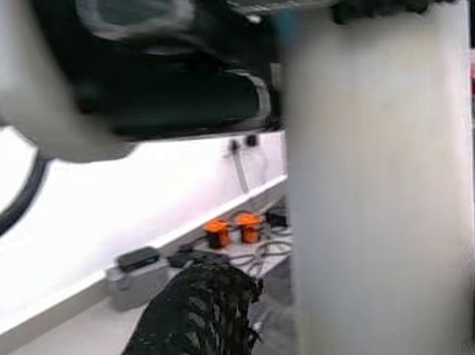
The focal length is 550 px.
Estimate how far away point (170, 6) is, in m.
0.071
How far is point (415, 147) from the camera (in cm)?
8.6
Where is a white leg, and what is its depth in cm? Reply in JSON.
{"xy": [380, 112], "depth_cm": 8.4}
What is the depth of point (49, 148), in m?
0.100
